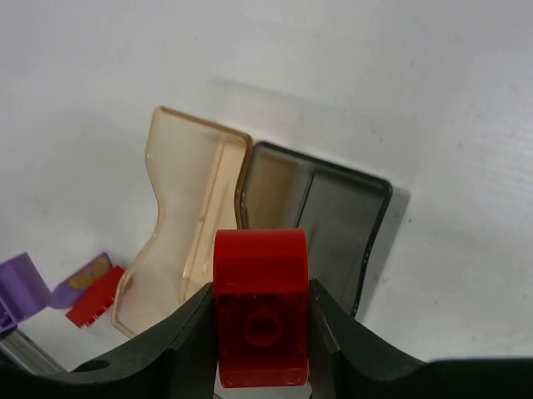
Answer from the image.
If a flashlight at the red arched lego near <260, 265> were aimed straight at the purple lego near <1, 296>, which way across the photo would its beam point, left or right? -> left
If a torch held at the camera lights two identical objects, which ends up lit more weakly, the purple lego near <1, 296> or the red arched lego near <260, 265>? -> the purple lego
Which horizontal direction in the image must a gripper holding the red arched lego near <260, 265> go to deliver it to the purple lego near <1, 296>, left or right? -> left
